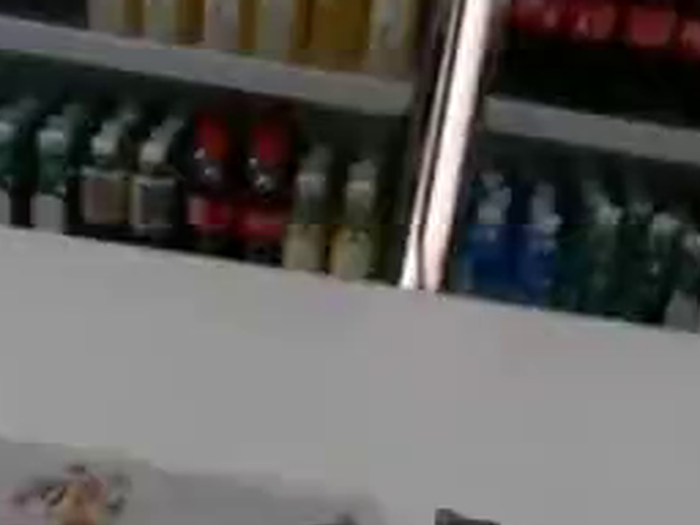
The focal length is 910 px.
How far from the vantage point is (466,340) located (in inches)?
17.92

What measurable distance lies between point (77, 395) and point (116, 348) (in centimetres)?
4.0

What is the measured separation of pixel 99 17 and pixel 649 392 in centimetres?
97.8

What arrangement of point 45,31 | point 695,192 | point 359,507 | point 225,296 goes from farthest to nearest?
point 695,192
point 45,31
point 225,296
point 359,507

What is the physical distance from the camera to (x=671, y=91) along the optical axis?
1.213 m

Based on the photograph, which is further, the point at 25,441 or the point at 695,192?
the point at 695,192

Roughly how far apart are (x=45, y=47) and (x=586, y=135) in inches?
28.08

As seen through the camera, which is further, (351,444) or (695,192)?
(695,192)

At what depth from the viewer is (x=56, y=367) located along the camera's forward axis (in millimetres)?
382

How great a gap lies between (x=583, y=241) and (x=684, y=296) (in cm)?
17.6

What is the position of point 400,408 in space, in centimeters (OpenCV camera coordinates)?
(2.2, 6.4, 39.2)

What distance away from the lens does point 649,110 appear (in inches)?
47.77

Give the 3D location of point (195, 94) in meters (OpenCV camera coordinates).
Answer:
(-0.236, -0.255, 1.433)

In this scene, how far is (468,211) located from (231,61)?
0.377m

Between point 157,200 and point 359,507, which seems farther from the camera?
point 157,200

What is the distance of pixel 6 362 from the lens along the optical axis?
0.379 m

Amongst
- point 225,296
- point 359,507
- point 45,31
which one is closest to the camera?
point 359,507

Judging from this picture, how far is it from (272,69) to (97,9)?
0.238 metres

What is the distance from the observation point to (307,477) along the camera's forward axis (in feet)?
1.118

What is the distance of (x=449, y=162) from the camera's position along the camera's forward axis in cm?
111.3

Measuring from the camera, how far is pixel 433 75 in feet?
3.652

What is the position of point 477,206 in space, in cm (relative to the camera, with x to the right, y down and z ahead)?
(18.1, -7.6, 128.4)

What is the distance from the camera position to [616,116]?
119.8cm
